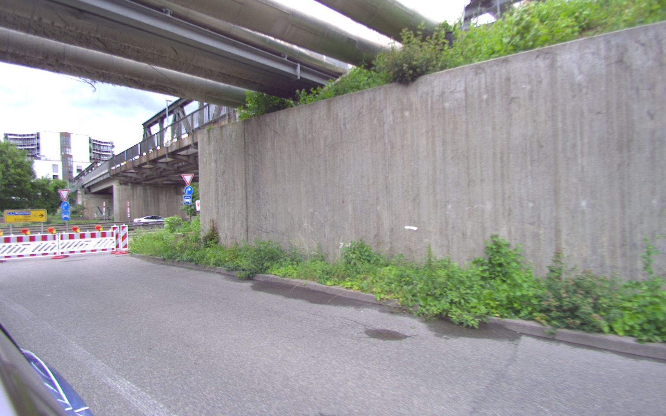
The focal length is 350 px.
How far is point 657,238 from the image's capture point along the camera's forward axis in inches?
174

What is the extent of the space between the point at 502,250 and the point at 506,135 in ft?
5.82

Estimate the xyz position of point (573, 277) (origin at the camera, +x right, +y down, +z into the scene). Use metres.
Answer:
(3.50, 0.98, 4.93)

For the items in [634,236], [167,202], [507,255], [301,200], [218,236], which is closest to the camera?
[634,236]

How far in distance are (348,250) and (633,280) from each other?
474 centimetres

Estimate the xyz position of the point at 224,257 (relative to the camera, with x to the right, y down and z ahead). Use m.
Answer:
(-2.73, 1.30, 9.11)

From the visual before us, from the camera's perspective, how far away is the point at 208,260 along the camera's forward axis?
9.18 m

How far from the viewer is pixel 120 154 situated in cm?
3655

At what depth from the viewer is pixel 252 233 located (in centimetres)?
1008

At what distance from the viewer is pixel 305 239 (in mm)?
8600

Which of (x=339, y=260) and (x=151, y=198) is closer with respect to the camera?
(x=339, y=260)

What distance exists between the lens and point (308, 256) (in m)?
8.53

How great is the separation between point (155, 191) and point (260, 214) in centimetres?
4022

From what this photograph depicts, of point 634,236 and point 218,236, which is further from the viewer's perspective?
point 218,236

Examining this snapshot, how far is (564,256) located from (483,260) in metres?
1.12

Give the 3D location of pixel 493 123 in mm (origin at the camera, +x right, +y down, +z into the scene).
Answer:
(2703, -1330, 5650)

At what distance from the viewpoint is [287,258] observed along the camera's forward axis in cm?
821

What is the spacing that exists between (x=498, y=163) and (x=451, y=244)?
156cm

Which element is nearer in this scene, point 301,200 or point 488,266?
point 488,266

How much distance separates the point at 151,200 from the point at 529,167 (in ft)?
152

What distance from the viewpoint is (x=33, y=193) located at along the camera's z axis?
5709 cm

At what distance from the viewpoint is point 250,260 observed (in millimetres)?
8545

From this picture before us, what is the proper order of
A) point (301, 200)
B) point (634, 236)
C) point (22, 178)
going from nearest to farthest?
point (634, 236) → point (301, 200) → point (22, 178)
